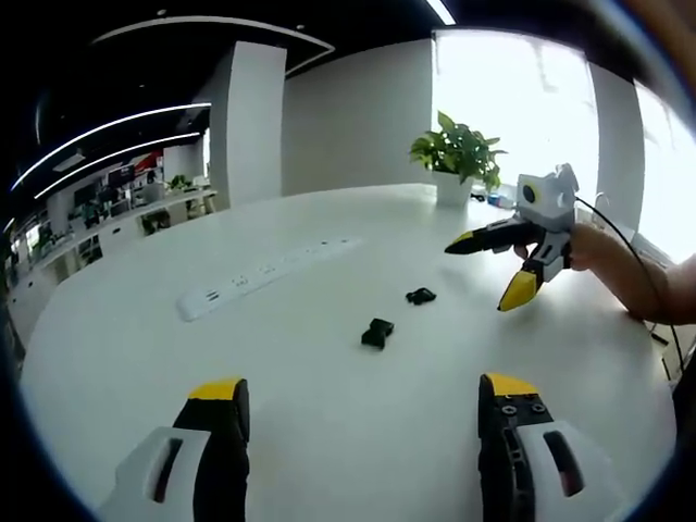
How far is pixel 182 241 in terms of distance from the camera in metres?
0.401

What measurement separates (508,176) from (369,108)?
162.7 centimetres

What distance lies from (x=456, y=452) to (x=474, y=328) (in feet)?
0.404

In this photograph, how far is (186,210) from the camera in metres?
3.067

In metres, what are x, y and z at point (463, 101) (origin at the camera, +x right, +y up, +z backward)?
(1.060, 1.717, -1.660)

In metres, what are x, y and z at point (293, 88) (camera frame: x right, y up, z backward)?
(-0.916, 2.583, -2.376)

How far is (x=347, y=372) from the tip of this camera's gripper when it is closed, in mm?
35

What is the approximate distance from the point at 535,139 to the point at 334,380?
7.940 ft

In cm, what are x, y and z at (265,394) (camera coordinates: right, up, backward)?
(-6.2, -8.1, -13.0)

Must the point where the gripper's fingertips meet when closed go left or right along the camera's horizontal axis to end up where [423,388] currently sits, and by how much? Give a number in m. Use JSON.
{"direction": "right", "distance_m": 0.047}

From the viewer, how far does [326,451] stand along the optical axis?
0.321 ft

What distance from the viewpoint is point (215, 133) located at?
1.770 metres

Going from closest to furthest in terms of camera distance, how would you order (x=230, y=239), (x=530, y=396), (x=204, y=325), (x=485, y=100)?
1. (x=530, y=396)
2. (x=204, y=325)
3. (x=230, y=239)
4. (x=485, y=100)

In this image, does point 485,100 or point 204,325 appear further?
point 485,100

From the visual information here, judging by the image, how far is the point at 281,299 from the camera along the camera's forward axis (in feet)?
0.754

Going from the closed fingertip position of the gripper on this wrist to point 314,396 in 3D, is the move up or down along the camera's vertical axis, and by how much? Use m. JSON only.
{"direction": "down", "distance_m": 0.030}

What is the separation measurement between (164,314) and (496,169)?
97.4 cm

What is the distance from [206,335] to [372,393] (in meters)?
0.153

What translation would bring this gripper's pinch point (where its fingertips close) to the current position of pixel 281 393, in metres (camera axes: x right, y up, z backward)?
(-0.048, -0.029, -0.007)

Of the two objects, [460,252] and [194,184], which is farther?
[194,184]

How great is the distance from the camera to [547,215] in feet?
0.624

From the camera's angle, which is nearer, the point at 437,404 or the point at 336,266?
the point at 437,404

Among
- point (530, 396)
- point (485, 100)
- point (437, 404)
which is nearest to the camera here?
point (530, 396)

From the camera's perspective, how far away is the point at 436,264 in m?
0.315

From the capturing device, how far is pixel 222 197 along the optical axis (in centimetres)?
206.1

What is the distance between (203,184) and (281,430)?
15.142ft

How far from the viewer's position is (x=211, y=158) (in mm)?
1969
